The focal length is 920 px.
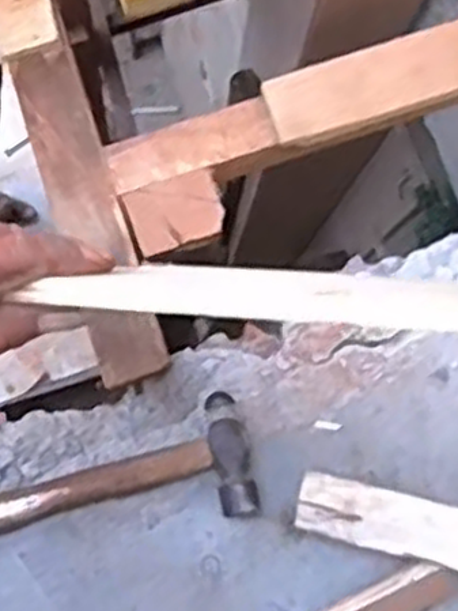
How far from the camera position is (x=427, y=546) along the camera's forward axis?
1.963 ft

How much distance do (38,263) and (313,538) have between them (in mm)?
322

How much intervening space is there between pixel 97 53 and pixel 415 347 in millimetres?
1213

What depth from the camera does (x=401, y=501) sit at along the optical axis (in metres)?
0.602

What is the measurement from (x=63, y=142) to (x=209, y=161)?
104mm

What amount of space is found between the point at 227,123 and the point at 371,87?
102 mm

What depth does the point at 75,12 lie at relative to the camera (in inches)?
60.77

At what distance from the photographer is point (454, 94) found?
0.642 m

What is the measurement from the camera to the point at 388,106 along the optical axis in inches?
24.57

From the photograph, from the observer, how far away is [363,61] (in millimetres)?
624

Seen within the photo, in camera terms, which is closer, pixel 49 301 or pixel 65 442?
pixel 49 301

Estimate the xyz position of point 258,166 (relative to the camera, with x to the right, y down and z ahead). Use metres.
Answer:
(0.021, -0.101, 0.663)

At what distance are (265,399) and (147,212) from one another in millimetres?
154

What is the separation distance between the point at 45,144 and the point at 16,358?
1018mm

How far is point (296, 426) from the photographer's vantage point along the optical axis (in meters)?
0.654

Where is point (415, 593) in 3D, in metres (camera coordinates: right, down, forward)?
(0.117, 0.180, 0.623)

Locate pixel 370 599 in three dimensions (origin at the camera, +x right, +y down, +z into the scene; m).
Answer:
(0.088, 0.182, 0.618)

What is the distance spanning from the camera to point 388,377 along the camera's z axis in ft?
2.156

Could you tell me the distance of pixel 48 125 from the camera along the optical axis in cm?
63.9
